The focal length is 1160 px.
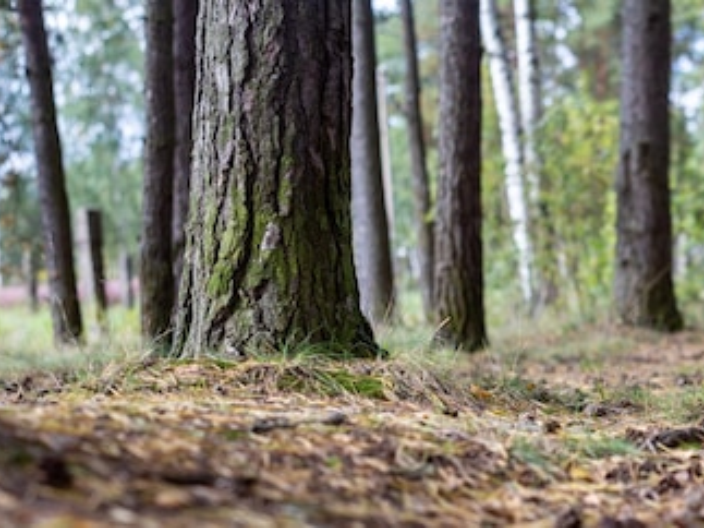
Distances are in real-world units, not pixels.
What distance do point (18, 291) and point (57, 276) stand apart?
87.0 feet

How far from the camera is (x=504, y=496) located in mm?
3165

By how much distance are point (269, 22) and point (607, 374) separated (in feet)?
13.1

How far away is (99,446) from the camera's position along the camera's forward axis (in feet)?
9.45

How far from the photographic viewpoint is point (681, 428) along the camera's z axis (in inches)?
160

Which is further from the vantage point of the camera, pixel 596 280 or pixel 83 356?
pixel 596 280

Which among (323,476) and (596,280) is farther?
(596,280)

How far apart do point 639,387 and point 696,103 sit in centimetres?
3072

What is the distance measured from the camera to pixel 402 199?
4612 centimetres

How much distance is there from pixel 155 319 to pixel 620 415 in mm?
4125

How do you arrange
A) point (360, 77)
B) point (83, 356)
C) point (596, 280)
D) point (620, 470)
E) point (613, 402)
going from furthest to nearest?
point (596, 280), point (360, 77), point (83, 356), point (613, 402), point (620, 470)

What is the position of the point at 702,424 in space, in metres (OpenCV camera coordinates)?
(1.38, 0.63, 4.44)

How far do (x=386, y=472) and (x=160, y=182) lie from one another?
5.38 m

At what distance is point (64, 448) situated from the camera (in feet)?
9.05

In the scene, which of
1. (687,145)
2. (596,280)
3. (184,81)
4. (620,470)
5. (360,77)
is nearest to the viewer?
(620,470)

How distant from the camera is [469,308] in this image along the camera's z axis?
9.49 m

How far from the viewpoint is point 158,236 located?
827 centimetres

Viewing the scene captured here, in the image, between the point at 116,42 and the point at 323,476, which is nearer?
the point at 323,476

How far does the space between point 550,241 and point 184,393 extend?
36.3 feet

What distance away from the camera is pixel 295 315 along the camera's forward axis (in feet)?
16.3

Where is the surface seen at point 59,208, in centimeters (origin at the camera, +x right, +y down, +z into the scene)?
(-247, -47, 1016)

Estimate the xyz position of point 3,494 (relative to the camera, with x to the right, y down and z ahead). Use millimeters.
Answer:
(-689, 458, 2391)

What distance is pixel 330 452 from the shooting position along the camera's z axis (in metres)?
3.26
